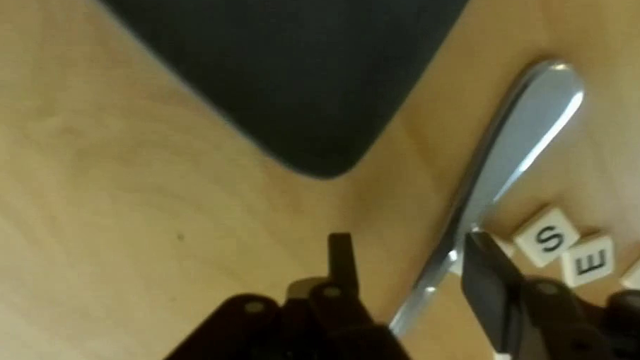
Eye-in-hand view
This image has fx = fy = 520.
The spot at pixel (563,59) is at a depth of 16.6 cm.
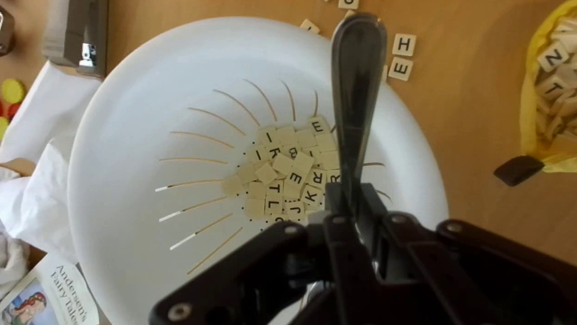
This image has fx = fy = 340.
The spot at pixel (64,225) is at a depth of 42.5 cm.
